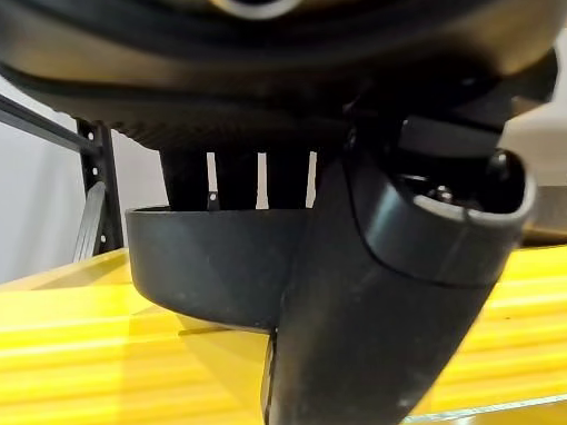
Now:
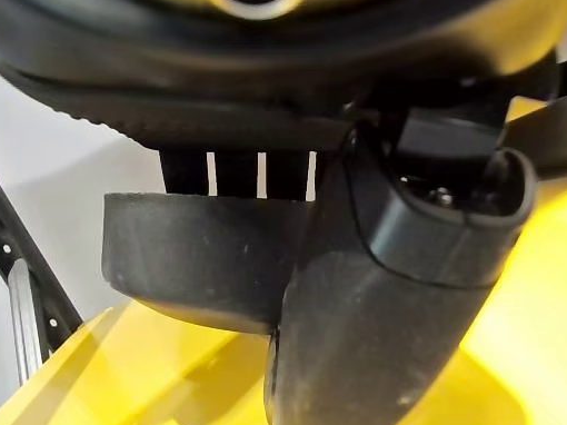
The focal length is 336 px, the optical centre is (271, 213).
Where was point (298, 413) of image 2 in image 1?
moved
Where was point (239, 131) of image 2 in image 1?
on the gripper
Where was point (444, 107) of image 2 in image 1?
on the gripper
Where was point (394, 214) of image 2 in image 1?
moved
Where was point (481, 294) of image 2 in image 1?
on the gripper
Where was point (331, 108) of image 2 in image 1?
on the gripper
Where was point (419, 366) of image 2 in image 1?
on the gripper
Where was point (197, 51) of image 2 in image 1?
on the gripper
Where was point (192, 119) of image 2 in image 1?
on the gripper
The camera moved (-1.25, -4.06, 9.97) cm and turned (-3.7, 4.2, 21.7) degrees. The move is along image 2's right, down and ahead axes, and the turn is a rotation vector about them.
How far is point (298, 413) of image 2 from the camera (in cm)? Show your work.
Same point in image 1: it moved, so can't triangulate
Depth by eye ≈ 7.8 cm
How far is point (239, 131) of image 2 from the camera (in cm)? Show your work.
Same point in image 1: it moves with the camera, so can't triangulate
Depth by eye ≈ 6.7 cm
